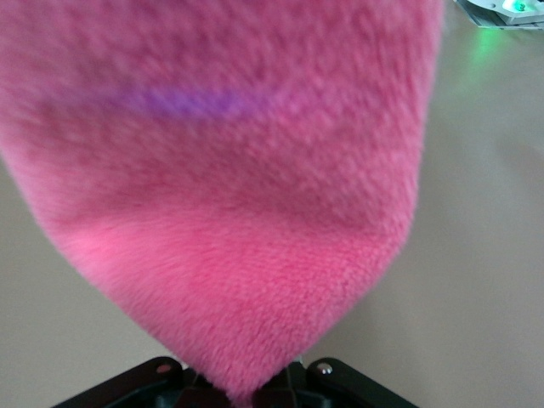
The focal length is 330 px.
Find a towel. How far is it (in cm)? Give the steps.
Position in the image: (239, 188)
Edges: (29, 204), (414, 204)
Span in the image = 414 - 29 = 385 px
Actual span ≈ 13.8 cm
Distance = focal length · actual span / span in the image = 330 · 13.8 / 385 = 11.8 cm
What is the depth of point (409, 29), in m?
0.09
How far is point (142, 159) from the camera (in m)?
0.11
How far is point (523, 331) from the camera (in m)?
0.28
